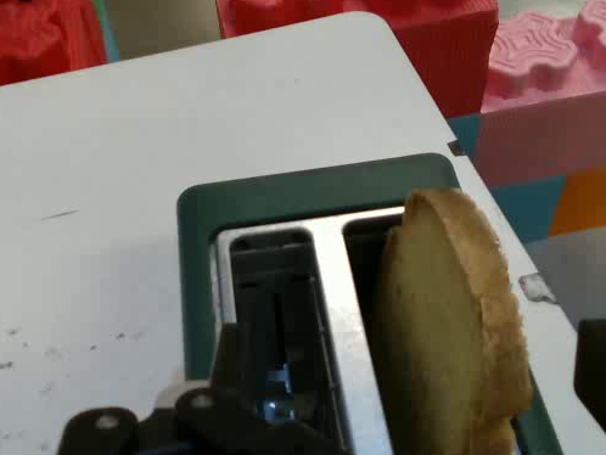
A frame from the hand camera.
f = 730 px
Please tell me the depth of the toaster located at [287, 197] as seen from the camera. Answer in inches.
12.8
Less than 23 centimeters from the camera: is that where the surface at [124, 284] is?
nope
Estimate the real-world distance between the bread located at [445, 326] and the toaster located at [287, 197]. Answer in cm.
10.3
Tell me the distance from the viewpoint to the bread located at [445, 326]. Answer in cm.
25.2
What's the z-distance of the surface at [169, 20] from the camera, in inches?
70.3
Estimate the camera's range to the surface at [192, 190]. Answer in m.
0.335
